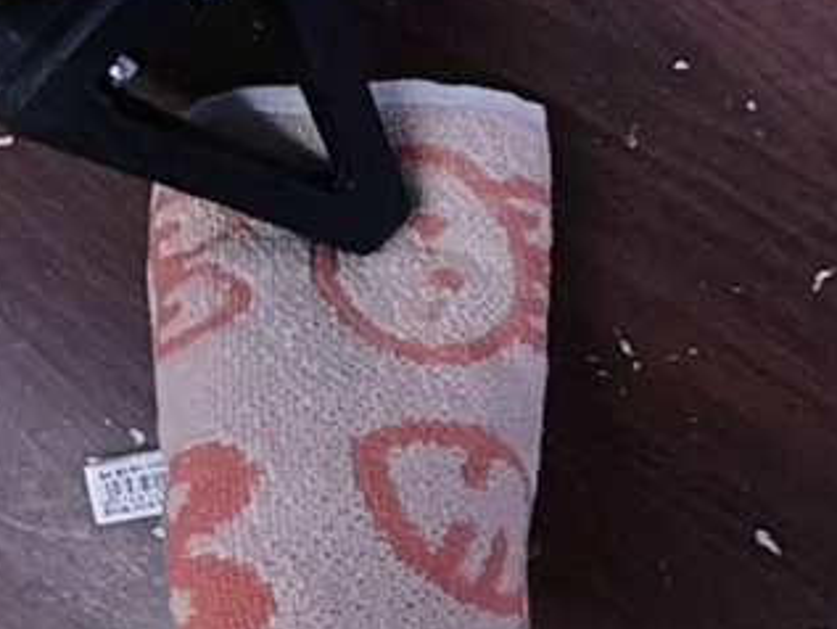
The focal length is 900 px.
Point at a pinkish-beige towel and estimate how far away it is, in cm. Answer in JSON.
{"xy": [347, 400], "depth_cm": 15.7}
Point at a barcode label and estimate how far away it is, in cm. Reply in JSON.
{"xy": [130, 487], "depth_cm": 20.2}
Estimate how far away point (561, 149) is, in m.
0.22
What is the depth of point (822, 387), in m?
0.21
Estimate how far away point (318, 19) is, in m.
0.15
